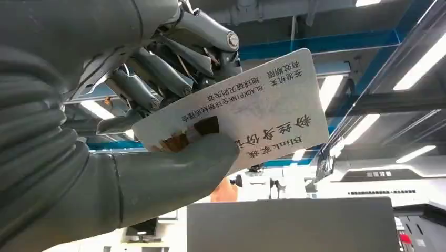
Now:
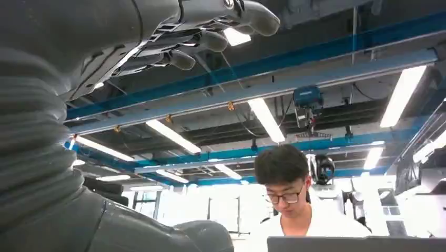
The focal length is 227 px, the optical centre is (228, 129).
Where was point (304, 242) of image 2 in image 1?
[213, 206]
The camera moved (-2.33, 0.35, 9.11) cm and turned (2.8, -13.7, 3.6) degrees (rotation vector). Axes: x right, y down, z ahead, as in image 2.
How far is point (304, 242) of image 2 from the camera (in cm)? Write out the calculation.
In image 1: (213, 206)
Lens distortion: small
Corrected for the turn = (213, 206) rotated by (-2.8, 13.7, -3.6) degrees = (273, 219)
Disparity in x = 273 − 304 = -31 px
Pixels from centre = 273 − 228 = 45 px
Depth = (focal length × move right − pixels from centre × move ahead) ÷ disparity = (227 × (-2.33) − 45 × 9.11) ÷ (-31) = (-528.91 − 409.95) ÷ (-31) = -938.86 ÷ (-31) = 30.3 cm
